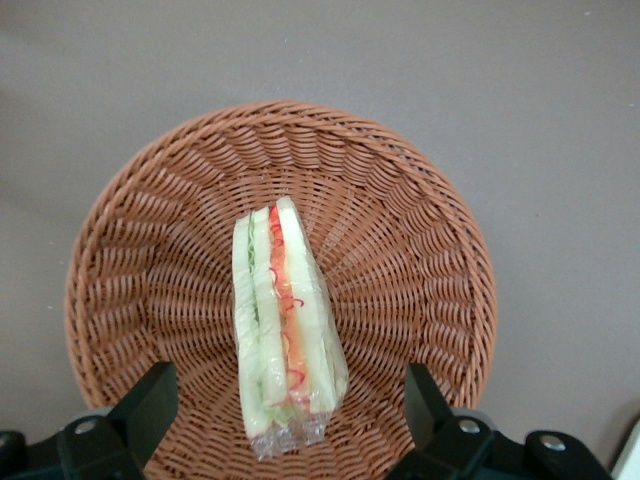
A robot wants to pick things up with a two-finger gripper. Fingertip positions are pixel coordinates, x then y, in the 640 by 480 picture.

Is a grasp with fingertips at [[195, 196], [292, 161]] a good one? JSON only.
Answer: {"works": false, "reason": "misses"}

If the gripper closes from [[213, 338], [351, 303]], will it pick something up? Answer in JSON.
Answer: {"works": true}

